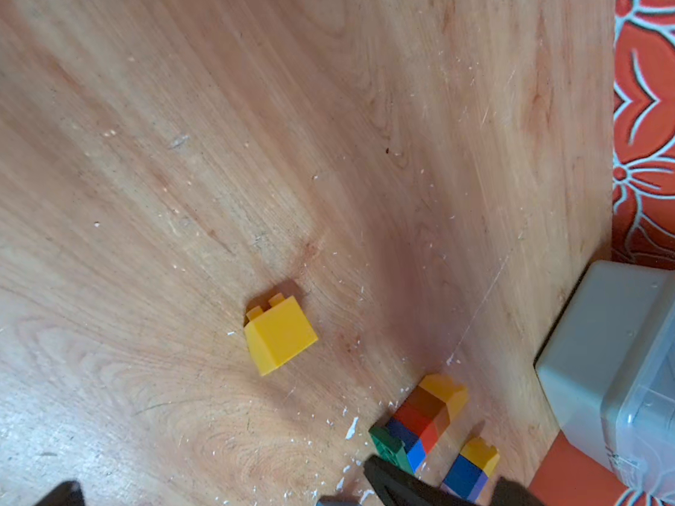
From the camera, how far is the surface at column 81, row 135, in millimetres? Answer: Approximately 154 millimeters.
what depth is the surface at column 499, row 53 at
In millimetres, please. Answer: 345 millimeters from the camera.
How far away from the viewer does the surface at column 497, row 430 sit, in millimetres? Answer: Depth: 587 millimeters.
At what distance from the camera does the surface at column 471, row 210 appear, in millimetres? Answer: The camera is 381 millimeters from the surface at column 471, row 210.
